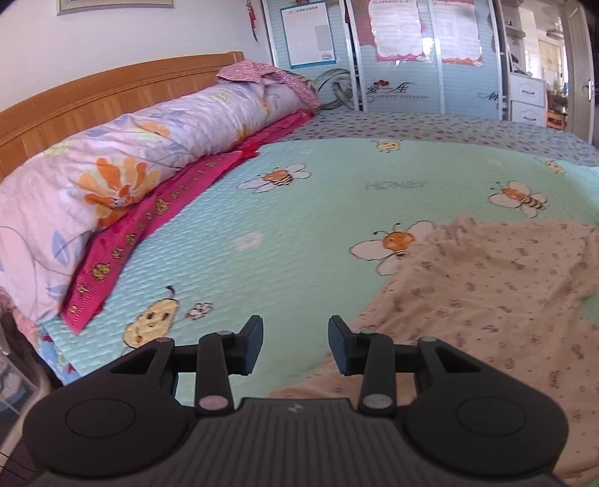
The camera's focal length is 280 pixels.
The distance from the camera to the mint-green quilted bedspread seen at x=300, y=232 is 437 mm.
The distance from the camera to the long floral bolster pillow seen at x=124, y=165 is 466 mm.
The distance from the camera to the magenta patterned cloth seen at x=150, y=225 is 534 mm.
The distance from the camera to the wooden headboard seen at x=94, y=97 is 686 mm.
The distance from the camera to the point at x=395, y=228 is 404 mm.
